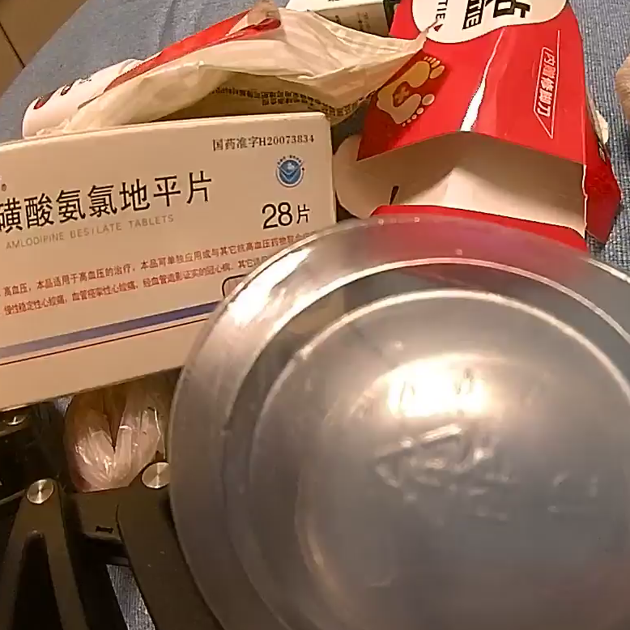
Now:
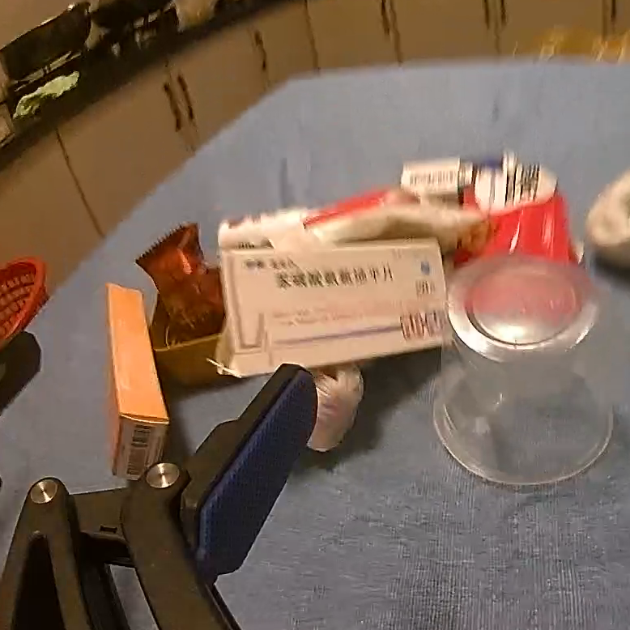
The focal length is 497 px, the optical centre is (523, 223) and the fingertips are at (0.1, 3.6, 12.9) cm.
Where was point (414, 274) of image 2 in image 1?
[261, 186]
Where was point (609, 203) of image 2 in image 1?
out of view
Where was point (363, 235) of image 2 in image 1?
[160, 108]
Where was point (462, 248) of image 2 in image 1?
[376, 117]
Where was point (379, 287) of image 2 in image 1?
[180, 219]
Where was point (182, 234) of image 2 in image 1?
out of view
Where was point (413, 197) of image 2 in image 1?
[275, 23]
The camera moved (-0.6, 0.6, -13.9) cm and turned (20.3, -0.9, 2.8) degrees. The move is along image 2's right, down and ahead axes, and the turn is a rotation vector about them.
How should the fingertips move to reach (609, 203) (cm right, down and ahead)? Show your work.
Match in image 1: out of view, so can't triangulate
Estimated depth ≈ 28.4 cm
Right of the camera = (x - centre x) × depth / focal length = (609 - 523) × 28.4 / 497 = 4.9 cm
Down from the camera = (y - centre y) × depth / focal length = (203 - 223) × 28.4 / 497 = -1.1 cm
From the fingertips = (right, down, depth) - fingertips = (4.9, -1.1, 28.4) - (0.1, 3.6, 12.9) = (4.8, -4.7, 15.5) cm
Between the fingers? no
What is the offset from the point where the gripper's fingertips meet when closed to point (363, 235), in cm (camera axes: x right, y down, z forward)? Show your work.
Match in image 1: (160, 108)
Lens distortion: too large to triangulate
Estimated depth ≈ 23.6 cm
Right of the camera ≈ -7.9 cm
Down from the camera ≈ 0.6 cm
From the fingertips = (right, down, depth) - fingertips = (-7.9, 0.6, 23.6) - (0.1, 3.6, 12.9) = (-8.0, -3.0, 10.7) cm
Between the fingers? no
